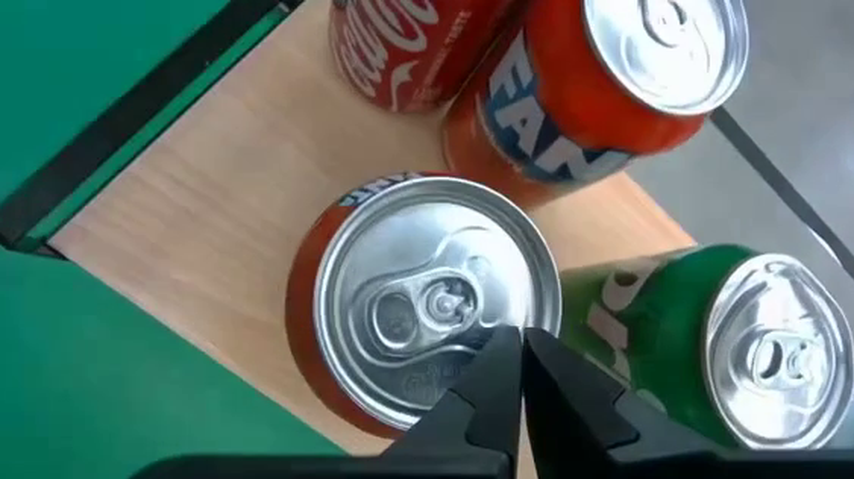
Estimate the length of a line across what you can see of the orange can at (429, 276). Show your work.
Physical span ~ 6.3 cm
Edge pixels: (296, 364), (526, 213)
Span in pixels = sqrt((526 - 296)**2 + (364 - 213)**2) = 275 px
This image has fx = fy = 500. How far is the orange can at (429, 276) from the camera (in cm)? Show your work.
Distance = focal length * physical span / span in pixels = 500 * 6.3 / 275 = 11.5 cm
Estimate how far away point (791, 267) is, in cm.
13.6
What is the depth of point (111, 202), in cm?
18.8
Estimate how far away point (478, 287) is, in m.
0.111
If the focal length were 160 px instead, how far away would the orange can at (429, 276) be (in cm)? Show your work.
Distance = focal length * physical span / span in pixels = 160 * 6.3 / 275 = 3.7 cm
